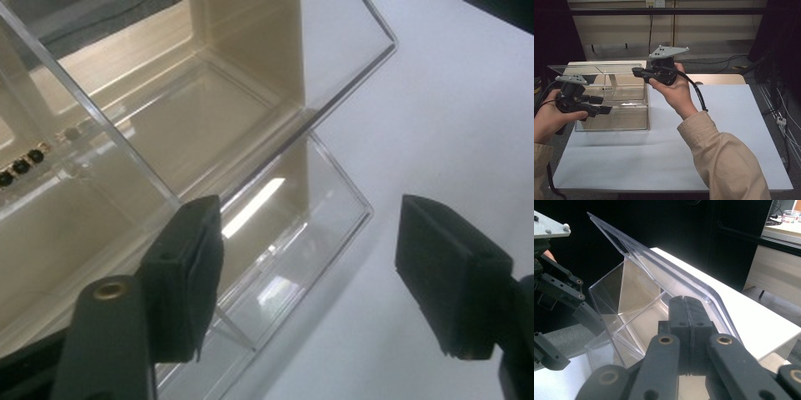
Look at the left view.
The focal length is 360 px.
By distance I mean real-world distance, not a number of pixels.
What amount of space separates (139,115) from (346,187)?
0.720ft

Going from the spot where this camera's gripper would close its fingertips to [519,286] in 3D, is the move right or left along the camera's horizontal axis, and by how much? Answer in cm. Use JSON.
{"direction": "right", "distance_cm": 3.5}

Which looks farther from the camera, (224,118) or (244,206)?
(244,206)

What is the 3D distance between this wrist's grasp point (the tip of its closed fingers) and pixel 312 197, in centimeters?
25.1

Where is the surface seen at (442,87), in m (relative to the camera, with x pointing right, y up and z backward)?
(0.227, 0.145, -0.459)

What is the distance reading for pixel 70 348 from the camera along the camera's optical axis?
0.054m

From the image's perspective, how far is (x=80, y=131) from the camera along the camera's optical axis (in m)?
0.213

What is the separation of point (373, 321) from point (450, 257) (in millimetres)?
251

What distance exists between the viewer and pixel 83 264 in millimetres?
179

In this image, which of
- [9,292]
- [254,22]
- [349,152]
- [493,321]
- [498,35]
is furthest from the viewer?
[498,35]

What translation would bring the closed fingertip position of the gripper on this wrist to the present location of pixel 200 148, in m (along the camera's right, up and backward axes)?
(-0.052, 0.038, -0.108)

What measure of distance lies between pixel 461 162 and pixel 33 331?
0.411m

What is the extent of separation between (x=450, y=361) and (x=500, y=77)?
38.6 cm

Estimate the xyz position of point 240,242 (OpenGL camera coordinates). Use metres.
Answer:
(-0.023, -0.039, -0.332)

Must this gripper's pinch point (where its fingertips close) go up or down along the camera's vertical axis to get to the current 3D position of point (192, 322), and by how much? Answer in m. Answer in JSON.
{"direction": "down", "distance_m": 0.018}

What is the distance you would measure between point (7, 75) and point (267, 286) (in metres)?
0.230

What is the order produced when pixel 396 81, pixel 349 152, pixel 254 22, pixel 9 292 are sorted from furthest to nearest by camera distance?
pixel 396 81 → pixel 349 152 → pixel 254 22 → pixel 9 292

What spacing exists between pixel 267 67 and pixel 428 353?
0.847 ft

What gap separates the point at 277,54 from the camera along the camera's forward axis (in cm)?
22.9

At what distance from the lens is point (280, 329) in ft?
0.971

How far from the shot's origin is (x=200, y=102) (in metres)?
0.239

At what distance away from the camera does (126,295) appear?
0.066 metres

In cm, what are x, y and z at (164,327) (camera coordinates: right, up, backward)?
(-2.1, -2.6, -7.3)

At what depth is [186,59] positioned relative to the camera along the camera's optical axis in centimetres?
25.4

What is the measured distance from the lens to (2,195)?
190 mm

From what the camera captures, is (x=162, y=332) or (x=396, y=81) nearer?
(x=162, y=332)

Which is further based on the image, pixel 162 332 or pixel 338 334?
pixel 338 334
